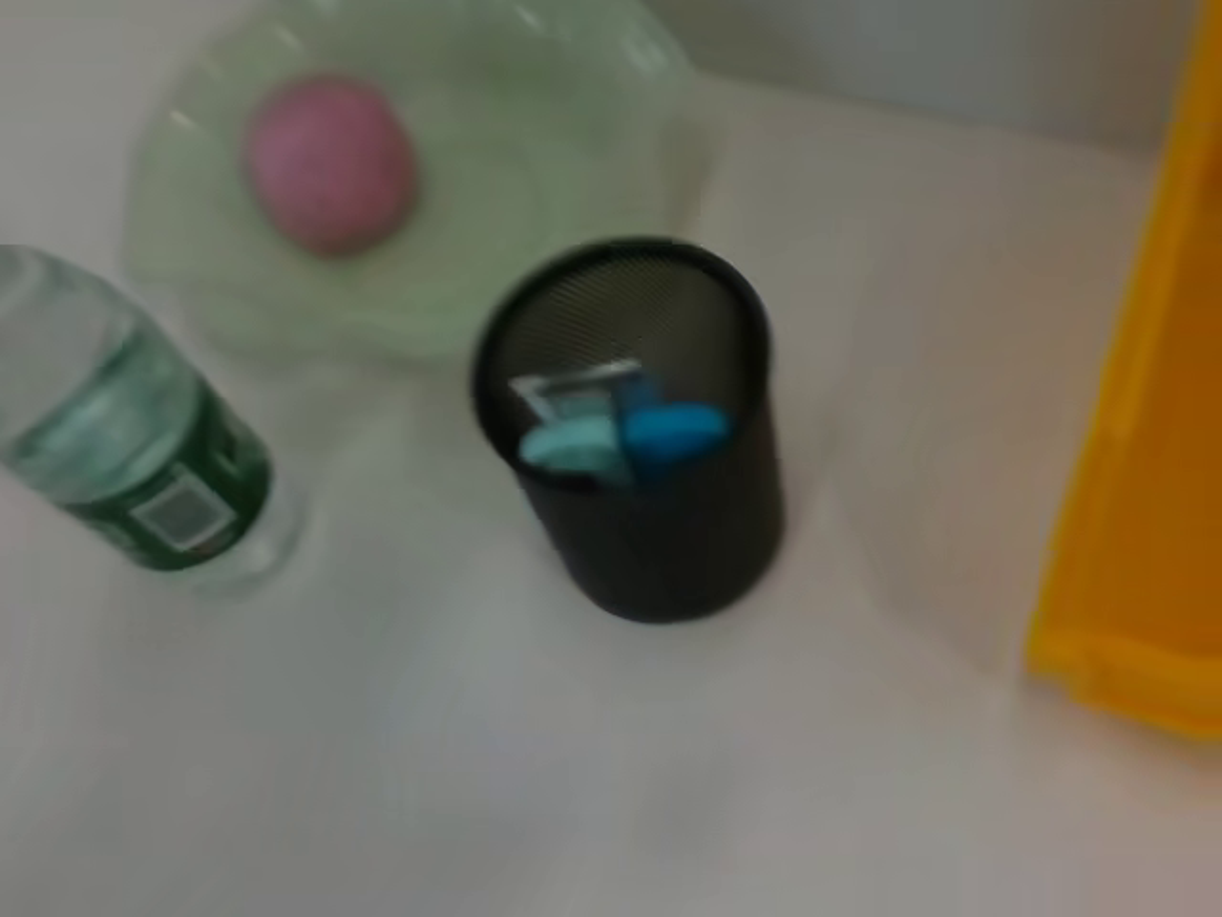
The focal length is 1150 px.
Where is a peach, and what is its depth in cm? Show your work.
Position in the image: (329, 161)
Edge pixels: (263, 205), (399, 124)
Span in the image = sqrt((399 - 263)^2 + (205 - 124)^2) = 158 px
Actual span ≈ 6.2 cm
Depth = focal length * actual span / span in the image = 1150 * 6.2 / 158 = 45.1 cm
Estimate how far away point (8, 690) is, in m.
0.41
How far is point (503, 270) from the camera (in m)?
0.46
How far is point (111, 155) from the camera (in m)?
0.54
